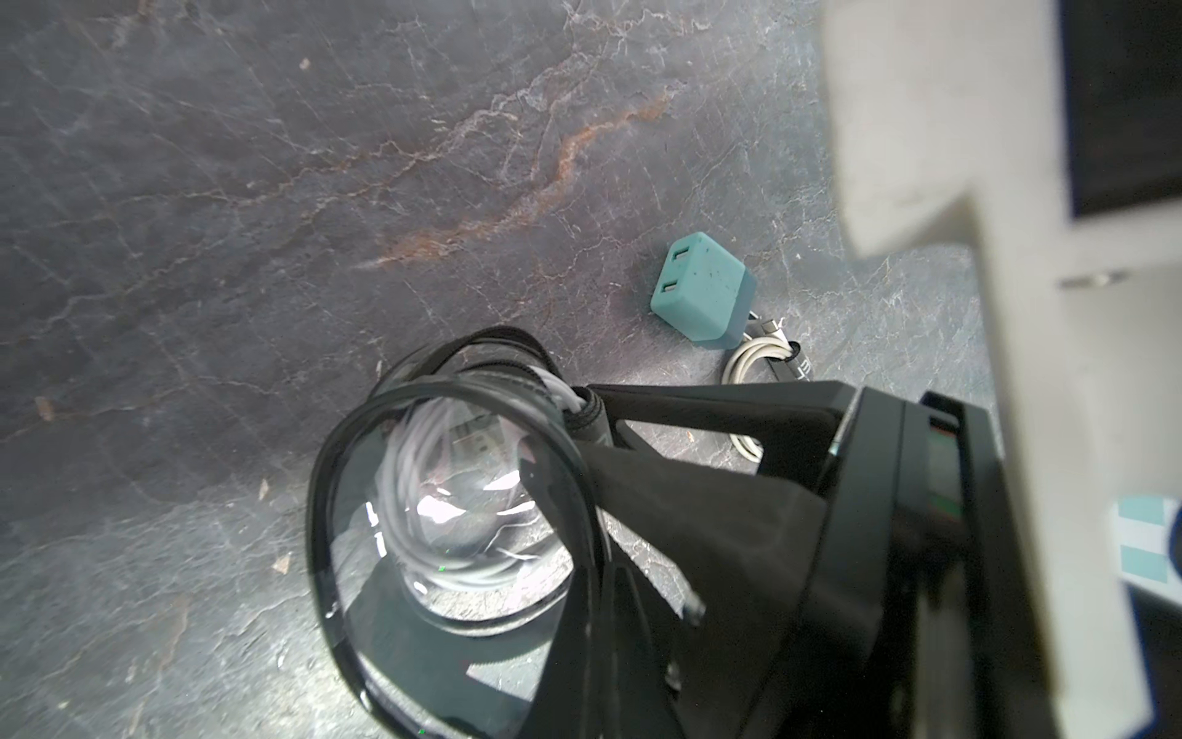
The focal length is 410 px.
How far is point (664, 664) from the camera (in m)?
0.099
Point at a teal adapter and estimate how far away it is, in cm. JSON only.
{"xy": [703, 294], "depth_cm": 20.0}
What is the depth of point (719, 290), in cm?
20.5
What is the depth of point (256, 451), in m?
0.134
